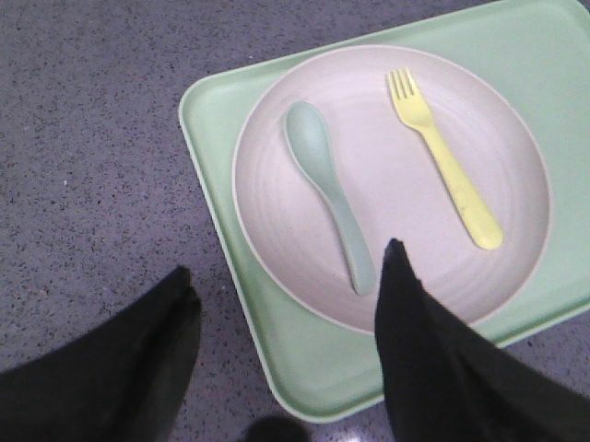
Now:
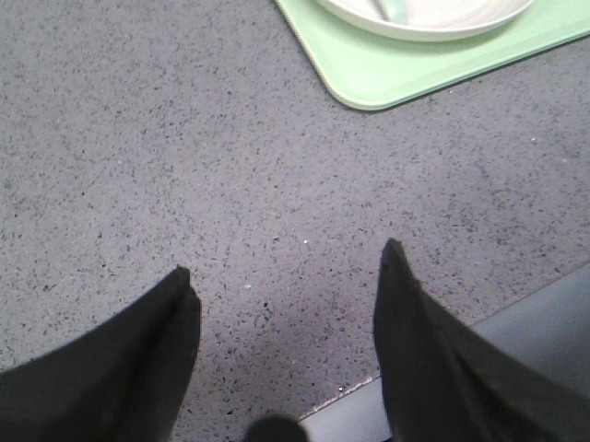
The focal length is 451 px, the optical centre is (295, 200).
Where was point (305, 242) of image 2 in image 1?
out of view
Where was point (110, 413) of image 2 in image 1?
on the gripper
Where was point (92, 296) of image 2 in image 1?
out of view
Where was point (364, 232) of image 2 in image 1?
out of view
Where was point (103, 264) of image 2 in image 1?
out of view
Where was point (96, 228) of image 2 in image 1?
out of view
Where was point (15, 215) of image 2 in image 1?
out of view
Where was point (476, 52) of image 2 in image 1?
hidden
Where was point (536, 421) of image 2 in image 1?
on the gripper
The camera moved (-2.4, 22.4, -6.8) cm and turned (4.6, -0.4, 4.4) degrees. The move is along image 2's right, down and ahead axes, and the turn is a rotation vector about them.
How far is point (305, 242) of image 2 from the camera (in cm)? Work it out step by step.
In image 1: out of view, so can't triangulate
Depth ≈ 29.0 cm
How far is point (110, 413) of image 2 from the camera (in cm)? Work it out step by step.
In image 1: it moves with the camera, so can't triangulate
Depth ≈ 7.2 cm
